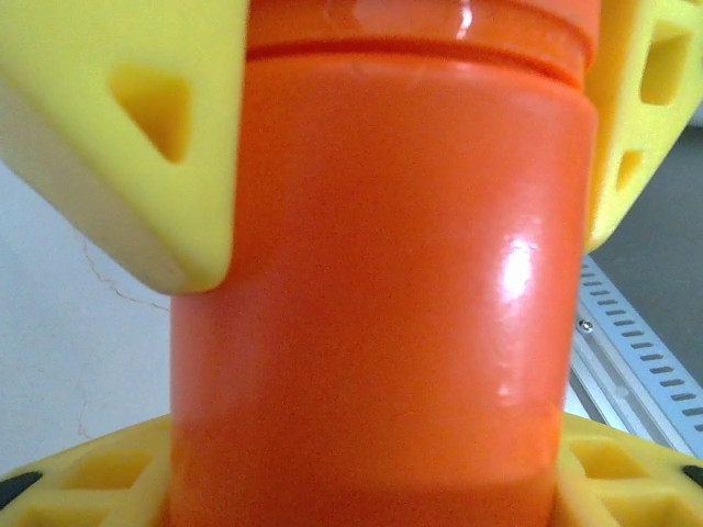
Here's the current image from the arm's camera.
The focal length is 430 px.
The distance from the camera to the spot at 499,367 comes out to 0.049 m.
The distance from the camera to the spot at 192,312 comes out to 0.053 m.
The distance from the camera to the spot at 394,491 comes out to 0.049 m.
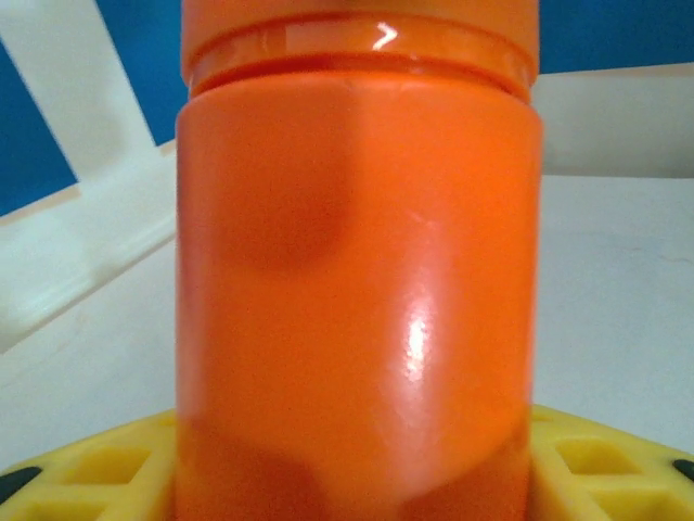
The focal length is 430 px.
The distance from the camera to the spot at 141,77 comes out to 0.597 m.
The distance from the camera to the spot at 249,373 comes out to 0.054 m.
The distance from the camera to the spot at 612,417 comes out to 0.280 m.
